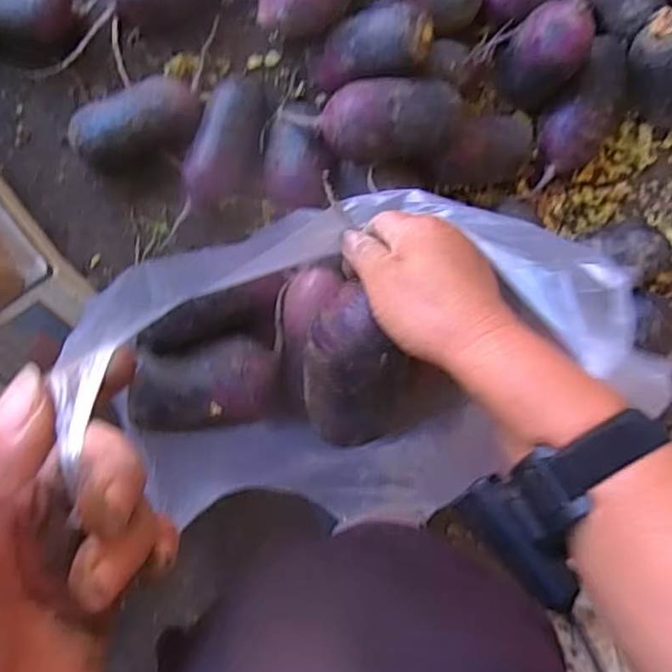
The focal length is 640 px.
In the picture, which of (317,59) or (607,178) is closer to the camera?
(317,59)

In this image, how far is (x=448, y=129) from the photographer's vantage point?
521mm

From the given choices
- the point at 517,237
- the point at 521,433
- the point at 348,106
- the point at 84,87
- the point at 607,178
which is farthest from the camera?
the point at 607,178

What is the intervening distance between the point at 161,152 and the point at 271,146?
0.329 ft

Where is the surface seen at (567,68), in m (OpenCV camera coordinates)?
(0.203, -0.236, 0.561)

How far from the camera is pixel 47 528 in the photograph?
0.20 meters

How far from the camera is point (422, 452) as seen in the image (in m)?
0.43

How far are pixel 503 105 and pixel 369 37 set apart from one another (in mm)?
196

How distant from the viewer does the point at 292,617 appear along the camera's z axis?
0.671 feet

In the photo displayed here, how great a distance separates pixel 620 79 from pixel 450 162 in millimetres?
184

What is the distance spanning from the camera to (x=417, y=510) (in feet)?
1.29

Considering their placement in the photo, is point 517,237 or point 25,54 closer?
point 517,237

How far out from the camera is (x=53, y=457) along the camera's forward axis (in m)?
0.20

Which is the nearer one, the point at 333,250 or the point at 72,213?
the point at 333,250

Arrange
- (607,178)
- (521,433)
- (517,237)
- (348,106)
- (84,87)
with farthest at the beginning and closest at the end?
(607,178) > (84,87) > (348,106) > (517,237) > (521,433)

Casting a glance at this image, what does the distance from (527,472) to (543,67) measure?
1.271 feet

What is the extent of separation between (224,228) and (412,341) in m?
0.30

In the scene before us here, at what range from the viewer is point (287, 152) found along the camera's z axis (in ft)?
1.78

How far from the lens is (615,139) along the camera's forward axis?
0.66 meters

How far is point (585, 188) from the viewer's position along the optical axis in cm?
66.1

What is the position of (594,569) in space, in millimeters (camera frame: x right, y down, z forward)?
(116, 104, 311)

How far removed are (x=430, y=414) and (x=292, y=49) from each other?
0.37m

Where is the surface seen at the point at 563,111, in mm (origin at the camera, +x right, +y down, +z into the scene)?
(211, -211, 599)
